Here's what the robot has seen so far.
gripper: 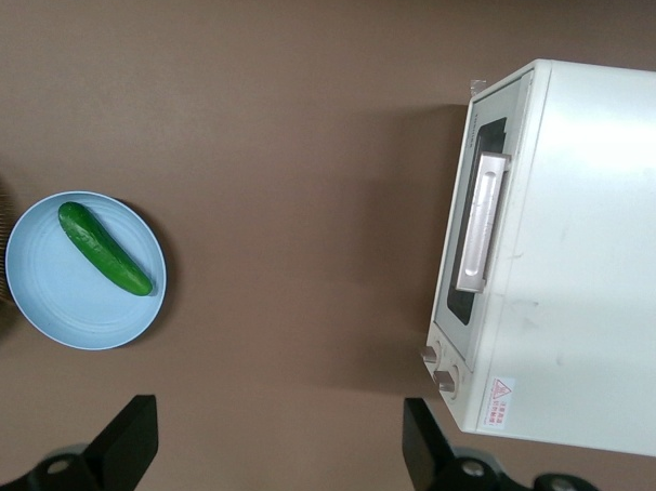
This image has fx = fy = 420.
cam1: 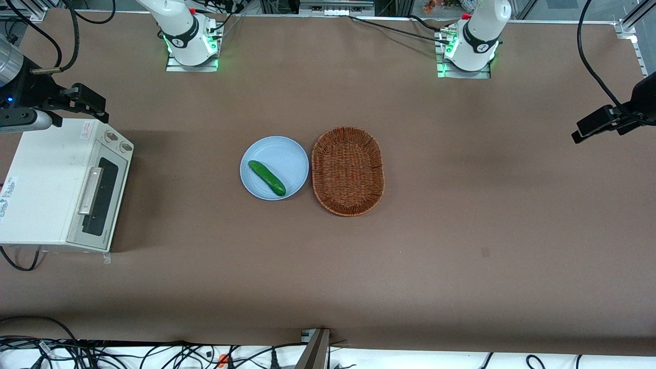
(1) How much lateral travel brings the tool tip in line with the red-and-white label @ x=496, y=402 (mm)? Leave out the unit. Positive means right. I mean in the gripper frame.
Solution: 188
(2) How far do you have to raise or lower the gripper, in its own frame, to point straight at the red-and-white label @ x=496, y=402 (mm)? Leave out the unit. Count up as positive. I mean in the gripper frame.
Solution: -123
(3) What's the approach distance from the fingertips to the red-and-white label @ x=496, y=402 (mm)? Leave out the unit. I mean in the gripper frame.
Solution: 239
